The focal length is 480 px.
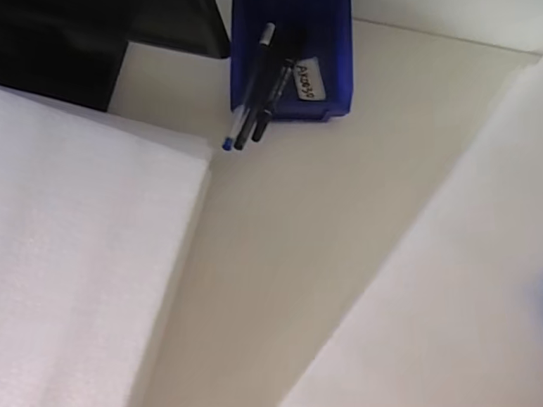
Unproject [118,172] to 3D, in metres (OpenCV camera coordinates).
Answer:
(-0.108, -0.022, 0.336)

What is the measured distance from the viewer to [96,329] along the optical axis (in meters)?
0.330

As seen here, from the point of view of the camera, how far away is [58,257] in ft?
1.094

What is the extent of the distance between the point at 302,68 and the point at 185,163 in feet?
0.559

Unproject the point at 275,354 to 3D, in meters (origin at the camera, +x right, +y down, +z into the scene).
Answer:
(0.004, 0.145, 0.461)

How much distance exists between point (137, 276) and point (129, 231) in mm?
32

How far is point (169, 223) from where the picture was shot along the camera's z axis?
33.2 centimetres

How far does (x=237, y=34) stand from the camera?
1.334ft

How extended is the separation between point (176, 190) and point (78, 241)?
77 millimetres

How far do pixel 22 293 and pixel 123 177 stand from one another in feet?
0.348

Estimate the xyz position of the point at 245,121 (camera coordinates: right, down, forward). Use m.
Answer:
(-0.021, -0.067, 0.392)

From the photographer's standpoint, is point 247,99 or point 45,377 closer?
point 45,377

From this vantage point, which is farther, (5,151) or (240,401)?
(240,401)

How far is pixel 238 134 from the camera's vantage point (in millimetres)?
388

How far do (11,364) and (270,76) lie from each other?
298mm

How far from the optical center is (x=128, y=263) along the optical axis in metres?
0.331

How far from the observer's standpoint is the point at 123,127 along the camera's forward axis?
0.342 meters

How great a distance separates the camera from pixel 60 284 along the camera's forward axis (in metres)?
0.332

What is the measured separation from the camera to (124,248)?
33.2 centimetres

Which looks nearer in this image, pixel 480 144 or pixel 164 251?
pixel 164 251
